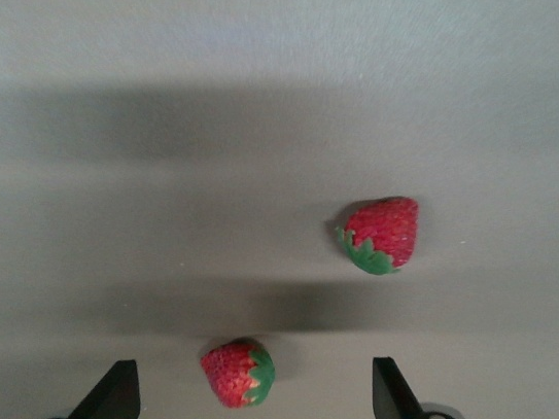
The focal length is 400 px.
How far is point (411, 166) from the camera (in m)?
0.177
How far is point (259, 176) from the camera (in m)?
0.180
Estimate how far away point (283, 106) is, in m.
0.169
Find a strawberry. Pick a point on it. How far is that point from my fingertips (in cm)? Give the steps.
Where the fingertips would meet: pixel (256, 367), depth ≈ 16.4 cm
Strawberry: pixel (239, 374), depth ≈ 19.3 cm
Ahead = object depth - fingertip depth = 19.3 - 16.4 = 2.9 cm
Right of the fingertips ≈ -1.0 cm
Down from the fingertips ≈ 1.4 cm
Distance = √(ahead² + right² + down²) = √(2.9² + (-1.0)² + 1.4²) = 3.4 cm
